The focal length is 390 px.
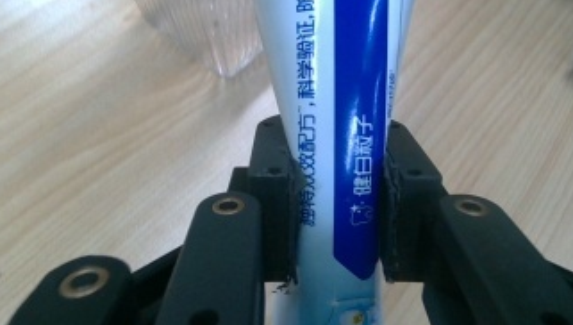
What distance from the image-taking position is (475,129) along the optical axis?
232mm

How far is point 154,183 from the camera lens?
0.703 feet

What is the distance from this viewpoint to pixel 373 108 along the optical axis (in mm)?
83

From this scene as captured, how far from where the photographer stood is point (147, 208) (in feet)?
0.69

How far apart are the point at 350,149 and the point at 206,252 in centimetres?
3.9

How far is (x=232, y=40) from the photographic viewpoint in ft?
0.69

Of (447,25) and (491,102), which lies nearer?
(491,102)

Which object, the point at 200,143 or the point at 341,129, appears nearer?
the point at 341,129

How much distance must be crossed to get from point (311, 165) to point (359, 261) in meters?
0.03

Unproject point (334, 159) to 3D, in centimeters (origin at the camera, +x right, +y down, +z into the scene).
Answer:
(1.1, -0.1, 8.5)

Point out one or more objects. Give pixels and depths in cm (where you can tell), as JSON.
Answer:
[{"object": "toothpaste tube", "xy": [345, 74], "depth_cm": 8.2}, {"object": "ribbed clear cup", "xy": [193, 0]}]

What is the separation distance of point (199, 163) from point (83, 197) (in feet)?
0.20

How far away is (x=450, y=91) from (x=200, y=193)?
165mm

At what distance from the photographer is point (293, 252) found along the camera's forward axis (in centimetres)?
8.9

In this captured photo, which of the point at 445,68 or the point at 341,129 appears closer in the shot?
the point at 341,129

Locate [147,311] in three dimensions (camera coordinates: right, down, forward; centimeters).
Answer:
(-2.4, 2.5, 6.7)

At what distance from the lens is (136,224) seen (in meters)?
0.21

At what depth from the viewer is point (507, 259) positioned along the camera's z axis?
60 millimetres
